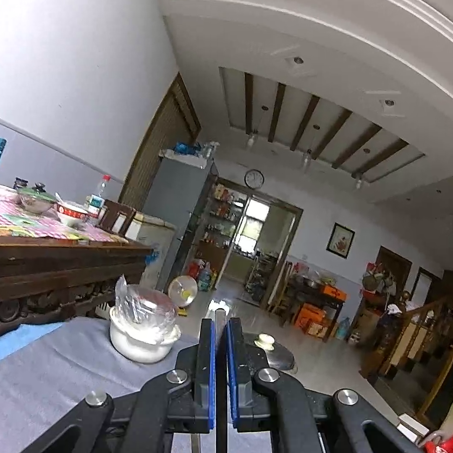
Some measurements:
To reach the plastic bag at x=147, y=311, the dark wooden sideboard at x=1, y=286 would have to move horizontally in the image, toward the right.
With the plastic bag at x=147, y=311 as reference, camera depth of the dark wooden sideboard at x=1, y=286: closer.
